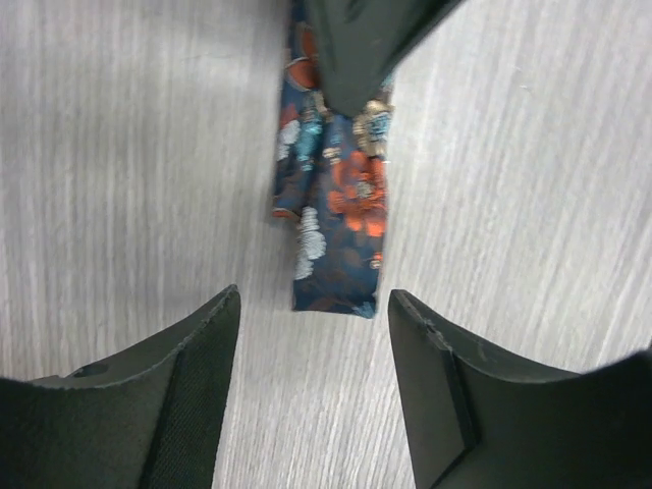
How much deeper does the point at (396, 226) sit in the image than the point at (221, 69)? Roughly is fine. 3 cm.
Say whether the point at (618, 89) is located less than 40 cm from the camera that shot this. Yes.
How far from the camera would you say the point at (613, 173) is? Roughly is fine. 19 cm.
